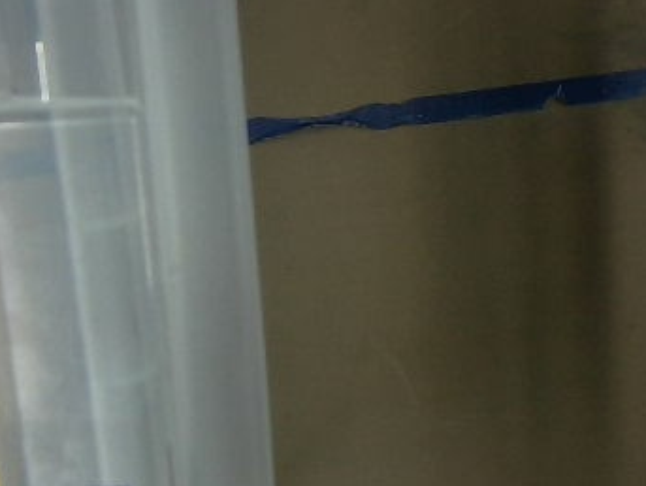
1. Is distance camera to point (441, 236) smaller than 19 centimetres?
No.
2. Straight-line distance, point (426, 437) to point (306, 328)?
Looks like 6.5 centimetres.
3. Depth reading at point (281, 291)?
32.9 centimetres.
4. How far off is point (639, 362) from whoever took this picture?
Depth: 33.9 centimetres.
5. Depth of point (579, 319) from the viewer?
That's 33.4 centimetres.
